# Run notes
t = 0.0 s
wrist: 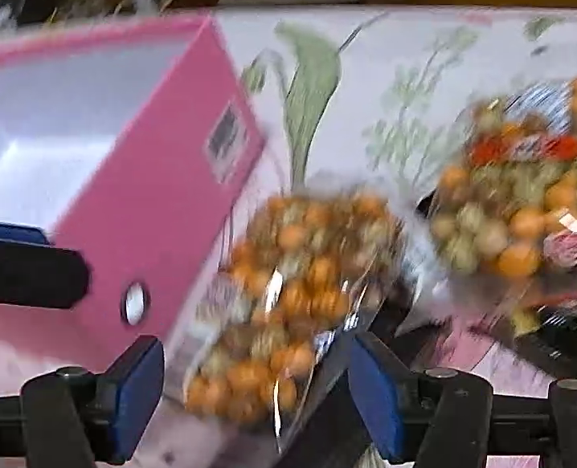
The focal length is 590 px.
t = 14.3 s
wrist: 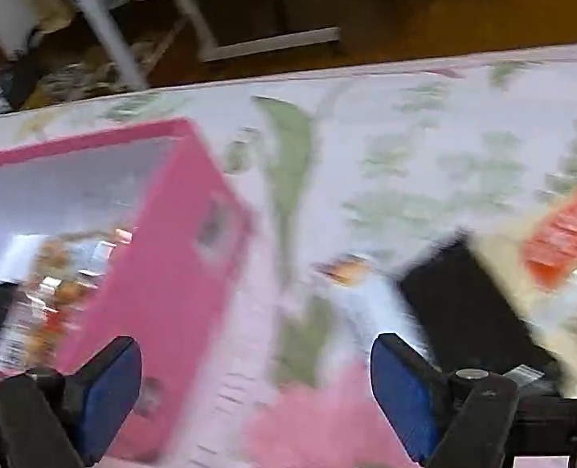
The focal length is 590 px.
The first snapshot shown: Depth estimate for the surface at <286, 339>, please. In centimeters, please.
28.4
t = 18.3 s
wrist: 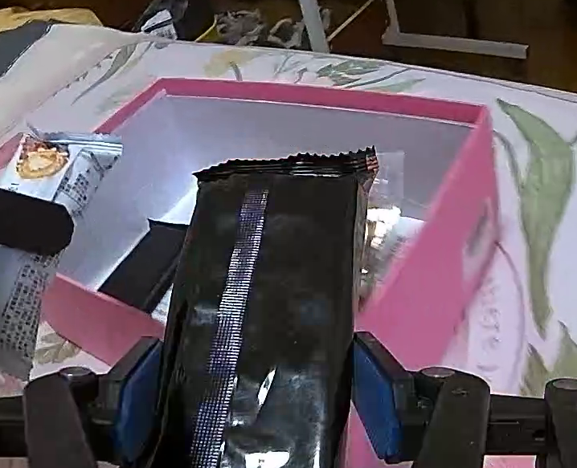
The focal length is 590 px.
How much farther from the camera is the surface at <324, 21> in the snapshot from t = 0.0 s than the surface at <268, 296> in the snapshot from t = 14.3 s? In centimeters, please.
11.8
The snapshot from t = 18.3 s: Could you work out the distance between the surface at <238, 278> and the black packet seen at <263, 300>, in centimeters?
0.9
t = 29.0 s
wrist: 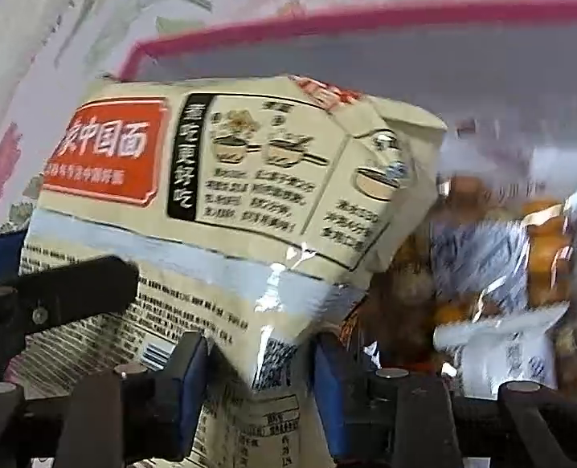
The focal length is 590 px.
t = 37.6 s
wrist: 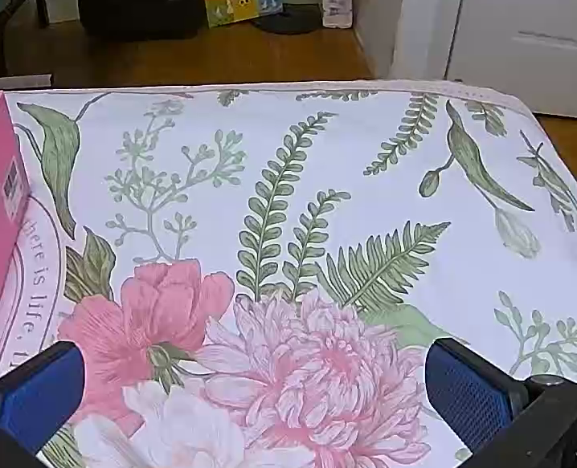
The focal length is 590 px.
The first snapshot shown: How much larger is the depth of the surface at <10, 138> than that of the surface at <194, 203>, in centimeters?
18.1
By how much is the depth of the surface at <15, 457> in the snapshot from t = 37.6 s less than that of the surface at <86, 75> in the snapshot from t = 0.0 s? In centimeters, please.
35.3
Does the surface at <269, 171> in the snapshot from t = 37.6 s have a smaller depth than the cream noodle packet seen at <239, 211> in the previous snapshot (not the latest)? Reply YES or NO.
NO
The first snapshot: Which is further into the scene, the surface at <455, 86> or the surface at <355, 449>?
surface at <455, 86>
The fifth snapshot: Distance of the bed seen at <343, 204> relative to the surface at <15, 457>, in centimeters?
44.9
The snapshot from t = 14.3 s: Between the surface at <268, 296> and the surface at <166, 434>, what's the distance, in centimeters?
11.3
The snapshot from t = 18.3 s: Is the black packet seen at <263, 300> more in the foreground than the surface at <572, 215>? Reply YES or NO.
YES
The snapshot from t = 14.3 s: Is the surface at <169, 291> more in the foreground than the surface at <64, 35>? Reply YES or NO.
YES
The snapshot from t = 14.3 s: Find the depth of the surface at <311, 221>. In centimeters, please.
42.7
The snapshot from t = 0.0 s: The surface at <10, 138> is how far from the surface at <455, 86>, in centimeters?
40.2
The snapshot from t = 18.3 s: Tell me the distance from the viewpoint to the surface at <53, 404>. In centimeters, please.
8.5
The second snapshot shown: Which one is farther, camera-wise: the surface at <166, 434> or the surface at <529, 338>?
surface at <166, 434>
